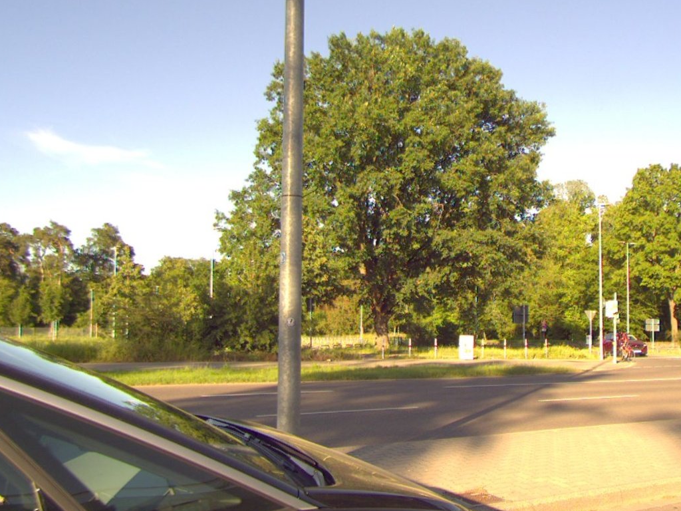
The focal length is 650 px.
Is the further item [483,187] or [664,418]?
[483,187]

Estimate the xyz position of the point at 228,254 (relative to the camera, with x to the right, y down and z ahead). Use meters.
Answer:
(-6.79, 0.00, 40.56)

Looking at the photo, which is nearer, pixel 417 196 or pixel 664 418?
pixel 664 418

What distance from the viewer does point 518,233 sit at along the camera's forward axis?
38731mm

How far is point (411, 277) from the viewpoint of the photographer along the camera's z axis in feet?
139

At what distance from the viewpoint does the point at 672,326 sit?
74.3 m

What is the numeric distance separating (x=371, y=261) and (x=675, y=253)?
1745 inches

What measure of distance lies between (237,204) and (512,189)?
733 inches

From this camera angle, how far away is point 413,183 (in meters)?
38.9

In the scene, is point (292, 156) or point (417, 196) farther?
point (417, 196)

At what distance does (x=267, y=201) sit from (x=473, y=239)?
12.7 meters

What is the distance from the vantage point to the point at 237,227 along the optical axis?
39.5 metres

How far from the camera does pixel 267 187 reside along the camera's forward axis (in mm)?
44687

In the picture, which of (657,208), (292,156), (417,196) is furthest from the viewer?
(657,208)

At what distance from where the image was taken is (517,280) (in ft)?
130

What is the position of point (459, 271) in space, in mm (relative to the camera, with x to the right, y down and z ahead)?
(8715, 1079, 47530)

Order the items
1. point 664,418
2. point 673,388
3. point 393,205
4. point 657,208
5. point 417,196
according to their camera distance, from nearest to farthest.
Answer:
point 664,418
point 673,388
point 393,205
point 417,196
point 657,208

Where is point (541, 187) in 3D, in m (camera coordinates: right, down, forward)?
(12.91, -4.19, 41.91)

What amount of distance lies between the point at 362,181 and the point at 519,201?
394 inches

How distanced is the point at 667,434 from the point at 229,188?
135 ft

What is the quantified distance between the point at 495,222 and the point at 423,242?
11.2 meters

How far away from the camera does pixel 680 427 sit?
8.03 metres

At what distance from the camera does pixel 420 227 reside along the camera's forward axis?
134 ft
